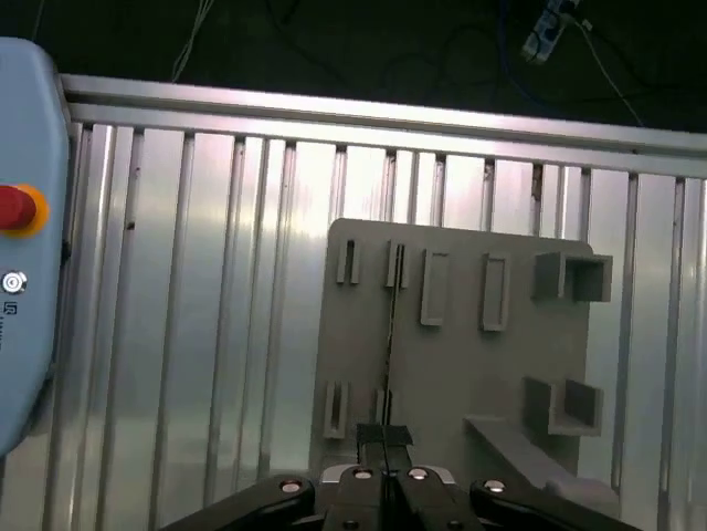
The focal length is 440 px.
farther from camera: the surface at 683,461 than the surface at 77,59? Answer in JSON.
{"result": false}
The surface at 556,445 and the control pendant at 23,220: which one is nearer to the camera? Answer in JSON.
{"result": "control pendant at 23,220"}
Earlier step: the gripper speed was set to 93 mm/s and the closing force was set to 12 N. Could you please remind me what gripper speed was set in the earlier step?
The gripper speed was set to 93 mm/s.
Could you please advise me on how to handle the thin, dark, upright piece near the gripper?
Please grip it gently and keep it straight so that it does not bend or catch on the slots.
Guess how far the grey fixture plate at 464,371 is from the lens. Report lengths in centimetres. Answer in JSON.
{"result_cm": 33.3}
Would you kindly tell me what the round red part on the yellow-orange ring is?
An emergency stop button
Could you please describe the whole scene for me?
A grey plate with several raised slots and open holders rests on a ribbed metal work surface, with a black gripper reaching in from the bottom. Part of a blue-grey control unit with a red button is at the left edge. Beyond the metal surface is a dark floor with some cables and what looks like a power strip.
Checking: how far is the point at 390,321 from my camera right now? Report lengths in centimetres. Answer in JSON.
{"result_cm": 33.1}
